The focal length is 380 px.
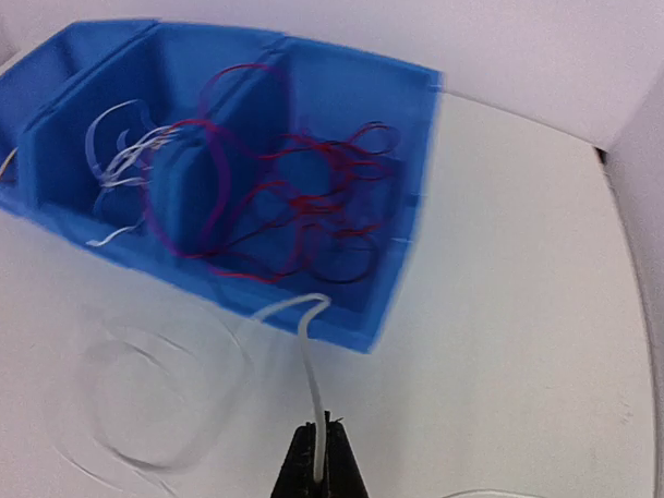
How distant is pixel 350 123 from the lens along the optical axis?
387 mm

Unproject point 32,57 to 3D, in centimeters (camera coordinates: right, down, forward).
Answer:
(-33.8, -22.0, 29.1)

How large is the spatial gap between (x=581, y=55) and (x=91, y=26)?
63.6 centimetres

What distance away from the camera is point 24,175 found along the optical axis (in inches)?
9.13

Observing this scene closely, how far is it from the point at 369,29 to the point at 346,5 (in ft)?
0.15

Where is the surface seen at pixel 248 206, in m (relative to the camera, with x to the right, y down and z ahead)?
(-0.075, -0.038, 0.326)

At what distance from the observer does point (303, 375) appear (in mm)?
257

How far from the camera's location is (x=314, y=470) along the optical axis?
0.231ft

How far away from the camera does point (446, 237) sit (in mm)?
338

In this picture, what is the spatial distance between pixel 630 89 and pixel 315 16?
0.46 metres

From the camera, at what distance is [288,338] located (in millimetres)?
270

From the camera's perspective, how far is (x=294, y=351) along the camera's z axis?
0.27 metres

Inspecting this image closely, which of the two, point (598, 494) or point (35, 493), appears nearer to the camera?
point (35, 493)

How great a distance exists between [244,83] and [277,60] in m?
0.05

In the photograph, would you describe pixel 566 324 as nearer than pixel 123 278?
No

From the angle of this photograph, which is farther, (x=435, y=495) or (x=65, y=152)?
(x=65, y=152)

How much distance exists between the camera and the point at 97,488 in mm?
189

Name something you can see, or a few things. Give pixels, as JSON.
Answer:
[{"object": "white cable", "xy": [316, 407]}, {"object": "red cables", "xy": [296, 194]}]
